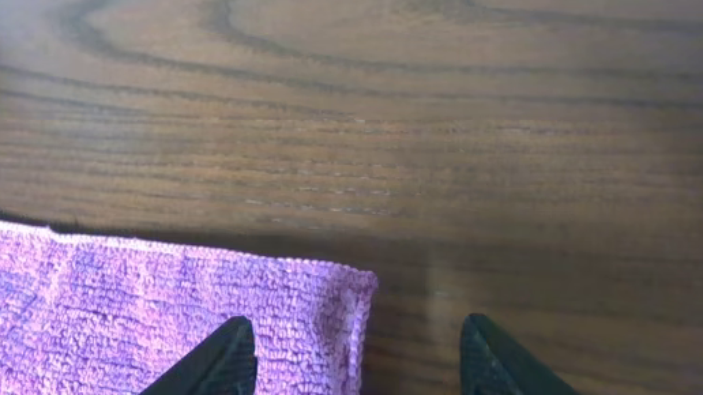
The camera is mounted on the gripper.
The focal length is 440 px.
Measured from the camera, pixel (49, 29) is 23.5 cm away.
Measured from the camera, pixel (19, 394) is 14.9 cm away.
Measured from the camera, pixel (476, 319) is 9.0 cm away.
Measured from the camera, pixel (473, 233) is 13.6 cm away.
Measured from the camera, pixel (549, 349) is 12.0 cm away.
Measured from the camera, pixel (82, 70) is 21.5 cm away.
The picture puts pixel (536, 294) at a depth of 12.6 cm.
